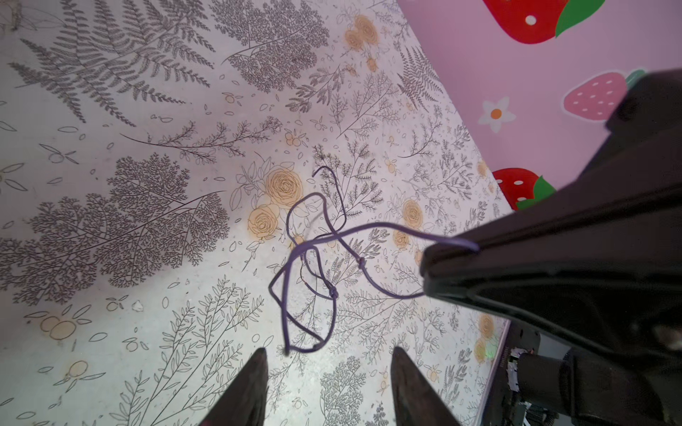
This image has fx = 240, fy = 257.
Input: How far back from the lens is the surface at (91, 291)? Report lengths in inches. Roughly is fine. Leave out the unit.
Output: 6
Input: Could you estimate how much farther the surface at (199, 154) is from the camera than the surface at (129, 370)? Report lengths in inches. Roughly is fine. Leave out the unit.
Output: 2
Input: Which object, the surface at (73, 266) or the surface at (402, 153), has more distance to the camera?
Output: surface at (402, 153)
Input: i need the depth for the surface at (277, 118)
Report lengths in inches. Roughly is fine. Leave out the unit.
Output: 10
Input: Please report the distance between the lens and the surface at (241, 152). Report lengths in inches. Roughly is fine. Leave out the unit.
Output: 9
